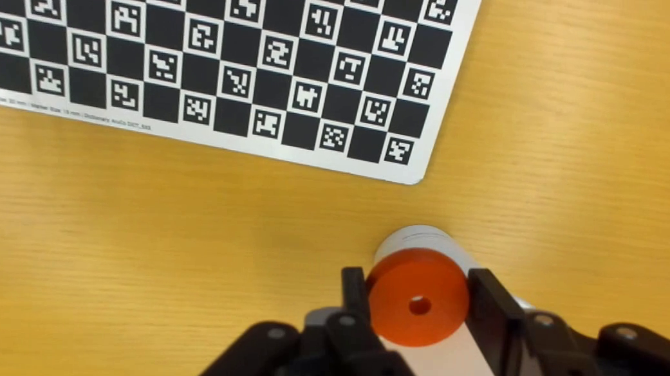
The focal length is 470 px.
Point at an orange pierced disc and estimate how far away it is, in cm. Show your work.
Position in the image: (417, 285)
Endpoints: (413, 248), (424, 345)
Size in the image = √((424 − 413)² + (345 − 248)²) = 98 px
True size ≈ 3.6 cm
Distance from the camera = focal length × true size ÷ size in the image = 470 × 3.6 ÷ 98 = 17.3 cm
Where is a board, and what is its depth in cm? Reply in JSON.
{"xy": [297, 81], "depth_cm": 26.4}
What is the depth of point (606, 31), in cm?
26.8
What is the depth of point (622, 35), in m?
0.269
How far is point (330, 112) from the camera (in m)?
0.273
